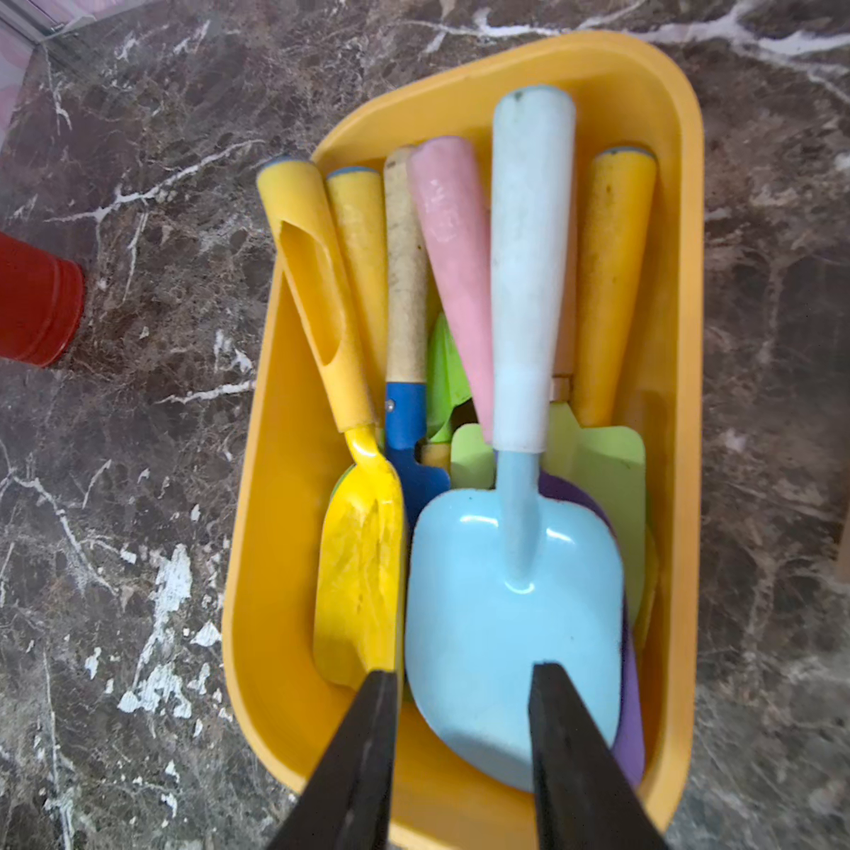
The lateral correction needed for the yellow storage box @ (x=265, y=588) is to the left.
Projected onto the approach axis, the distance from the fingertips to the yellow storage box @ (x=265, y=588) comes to 0.083 m.
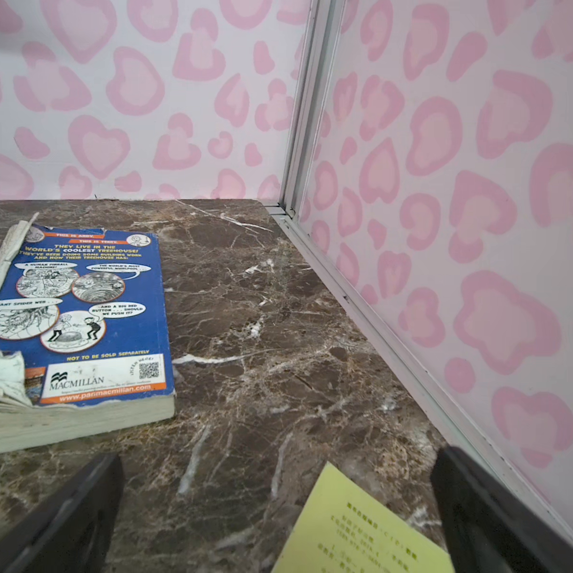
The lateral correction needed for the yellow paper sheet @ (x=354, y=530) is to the right.
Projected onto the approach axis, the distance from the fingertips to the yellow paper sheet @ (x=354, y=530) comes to 0.043 m.
